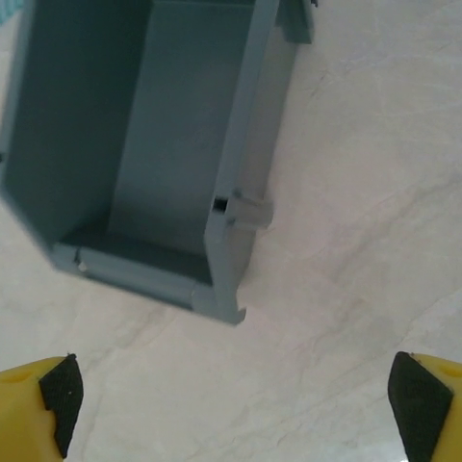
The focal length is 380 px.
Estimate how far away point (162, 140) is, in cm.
31.8
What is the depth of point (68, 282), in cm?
34.6
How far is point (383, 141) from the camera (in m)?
0.269
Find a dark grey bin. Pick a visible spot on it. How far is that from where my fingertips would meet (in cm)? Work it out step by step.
Where the fingertips would meet: at (234, 374), depth ≈ 9.3 cm
Dark grey bin: at (143, 111), depth ≈ 32.3 cm
Ahead = object depth − fingertip depth = 32.3 − 9.3 = 23.0 cm
Right of the fingertips ≈ -7.4 cm
Down from the fingertips ≈ -13.9 cm
Total distance = √(ahead² + right² + down²) = √(23.0² + (-7.4)² + (-13.9)²) = 27.9 cm
